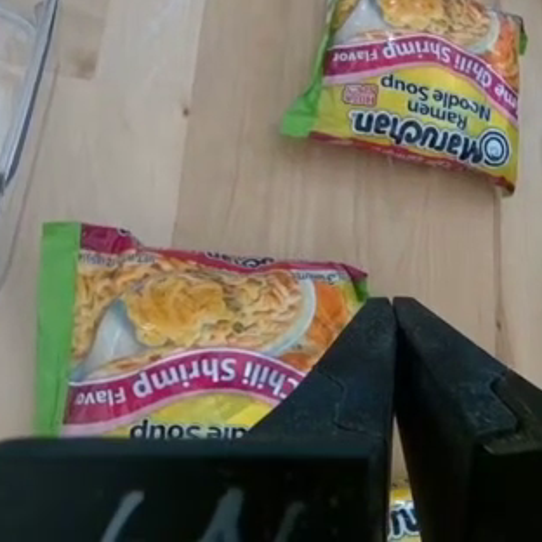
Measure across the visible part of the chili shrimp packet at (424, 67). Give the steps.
Physical size ≈ 11.8 cm
Opposite edges: (322, 41), (517, 92)
Size in the image = √((517 − 322)² + (92 − 41)²) = 202 px
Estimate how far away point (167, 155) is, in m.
0.28
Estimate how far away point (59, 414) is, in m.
0.22
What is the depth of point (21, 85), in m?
0.26
